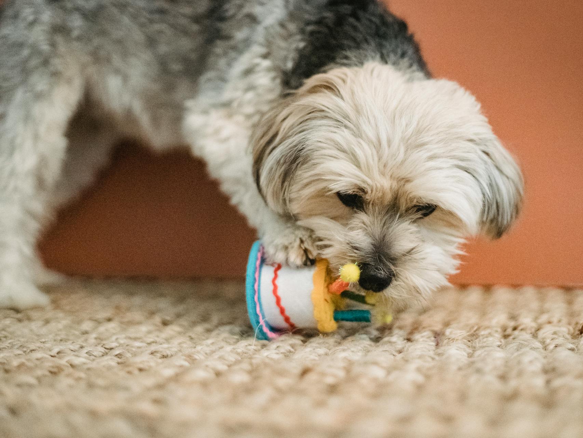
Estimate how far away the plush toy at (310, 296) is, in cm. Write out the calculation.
Edge pixels: (247, 312), (390, 312)
True span ≈ 9.5 cm
Span in pixels = 390 - 247 = 143 px
Focal length ≈ 1160 px
Distance from the camera = focal length * true span / span in pixels = 1160 * 9.5 / 143 = 77.1 cm
